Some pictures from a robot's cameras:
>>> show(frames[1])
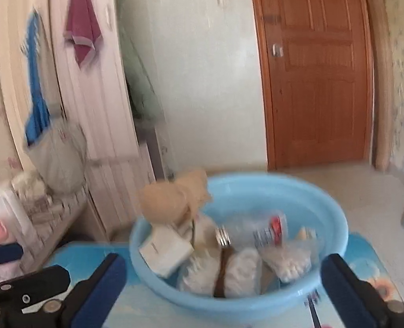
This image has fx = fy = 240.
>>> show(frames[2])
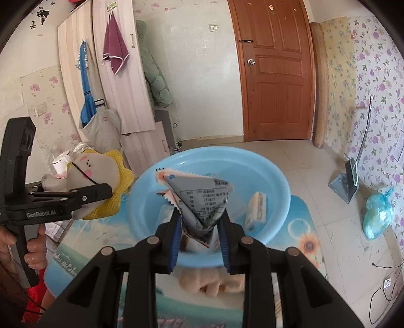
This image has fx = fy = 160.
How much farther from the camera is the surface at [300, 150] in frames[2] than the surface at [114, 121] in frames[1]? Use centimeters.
45.5 centimetres.

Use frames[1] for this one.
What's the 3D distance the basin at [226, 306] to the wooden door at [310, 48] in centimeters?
About 171.6 centimetres.

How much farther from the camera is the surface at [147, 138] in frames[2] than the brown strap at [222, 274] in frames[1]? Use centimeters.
86.7 centimetres.

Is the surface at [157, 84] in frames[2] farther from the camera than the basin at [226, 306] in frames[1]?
Yes.

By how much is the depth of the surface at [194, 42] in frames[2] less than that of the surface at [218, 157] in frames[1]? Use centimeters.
67.6 centimetres.

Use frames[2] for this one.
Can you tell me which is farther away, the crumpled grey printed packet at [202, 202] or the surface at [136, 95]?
The surface at [136, 95].

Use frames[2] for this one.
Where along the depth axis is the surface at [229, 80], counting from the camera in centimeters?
About 133.6 centimetres.

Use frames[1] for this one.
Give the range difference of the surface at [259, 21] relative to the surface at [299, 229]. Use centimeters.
About 107.8 centimetres.

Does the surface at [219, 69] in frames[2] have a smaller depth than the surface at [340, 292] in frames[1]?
No.

